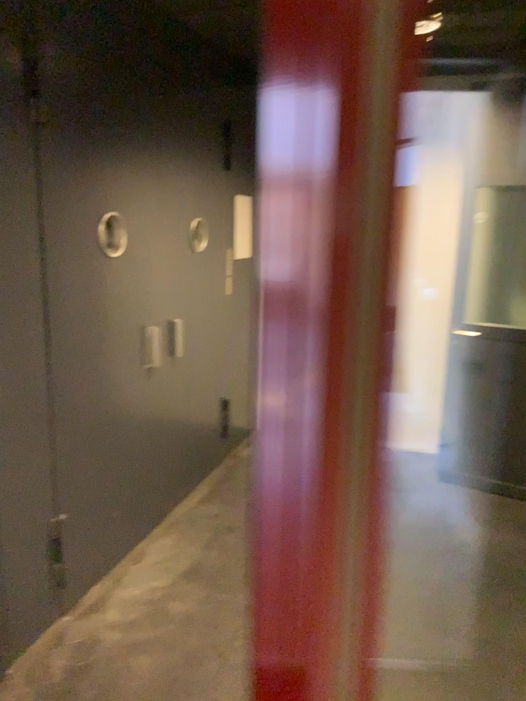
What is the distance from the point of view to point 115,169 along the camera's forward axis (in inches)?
102

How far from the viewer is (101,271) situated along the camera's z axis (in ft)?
8.37

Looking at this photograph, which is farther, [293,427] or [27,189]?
[27,189]

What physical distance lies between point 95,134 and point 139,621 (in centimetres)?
201

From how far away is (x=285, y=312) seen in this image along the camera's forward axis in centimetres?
29

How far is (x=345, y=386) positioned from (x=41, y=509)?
2.26 metres

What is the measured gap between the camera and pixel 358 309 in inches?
11.7

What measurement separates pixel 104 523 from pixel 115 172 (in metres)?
1.60

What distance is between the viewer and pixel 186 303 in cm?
341

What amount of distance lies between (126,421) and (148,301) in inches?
24.0

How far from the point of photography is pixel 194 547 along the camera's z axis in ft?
9.77

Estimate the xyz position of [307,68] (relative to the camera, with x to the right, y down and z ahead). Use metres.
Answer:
(0.02, -0.12, 0.27)

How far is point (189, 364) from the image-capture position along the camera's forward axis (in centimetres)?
352

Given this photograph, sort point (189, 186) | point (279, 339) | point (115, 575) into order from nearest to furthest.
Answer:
point (279, 339)
point (115, 575)
point (189, 186)

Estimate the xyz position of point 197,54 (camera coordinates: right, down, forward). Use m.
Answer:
(-0.36, -1.60, 3.27)

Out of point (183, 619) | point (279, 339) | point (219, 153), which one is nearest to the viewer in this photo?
point (279, 339)

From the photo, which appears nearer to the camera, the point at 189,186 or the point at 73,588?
the point at 73,588

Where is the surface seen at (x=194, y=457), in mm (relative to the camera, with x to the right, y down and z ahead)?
(-424, 720, 3697)

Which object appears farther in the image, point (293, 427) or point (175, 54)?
point (175, 54)

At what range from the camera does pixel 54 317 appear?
7.46 feet

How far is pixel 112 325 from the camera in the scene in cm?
267

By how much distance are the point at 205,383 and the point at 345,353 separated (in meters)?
3.51

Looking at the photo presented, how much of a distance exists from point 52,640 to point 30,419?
2.87 ft
